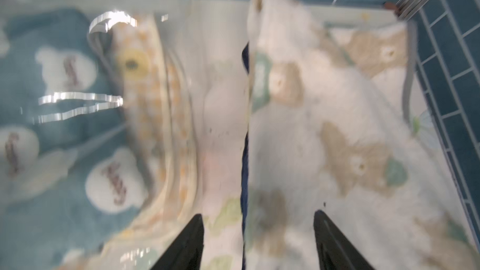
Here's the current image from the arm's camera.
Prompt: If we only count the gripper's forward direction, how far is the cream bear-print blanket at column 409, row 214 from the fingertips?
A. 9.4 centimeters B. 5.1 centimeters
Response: B

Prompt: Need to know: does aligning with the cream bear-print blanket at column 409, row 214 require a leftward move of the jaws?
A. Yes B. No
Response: B

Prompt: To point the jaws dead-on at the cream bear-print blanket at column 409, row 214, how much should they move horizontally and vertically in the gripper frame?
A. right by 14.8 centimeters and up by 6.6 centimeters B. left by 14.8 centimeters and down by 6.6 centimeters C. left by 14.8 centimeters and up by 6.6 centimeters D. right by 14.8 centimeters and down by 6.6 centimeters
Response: D

